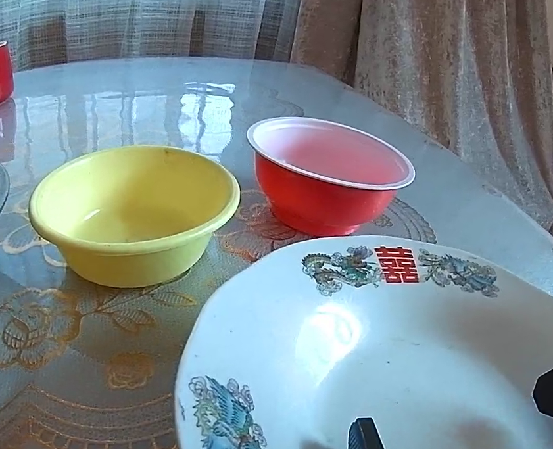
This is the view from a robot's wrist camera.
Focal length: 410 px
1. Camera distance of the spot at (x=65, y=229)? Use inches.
8.3 in
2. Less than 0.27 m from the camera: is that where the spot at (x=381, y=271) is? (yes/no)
yes
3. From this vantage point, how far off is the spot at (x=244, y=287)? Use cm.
14.1 cm
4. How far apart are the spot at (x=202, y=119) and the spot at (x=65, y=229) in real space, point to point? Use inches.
10.2 in
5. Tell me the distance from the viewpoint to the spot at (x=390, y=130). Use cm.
53.6 cm
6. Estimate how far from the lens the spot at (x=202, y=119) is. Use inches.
17.3 in
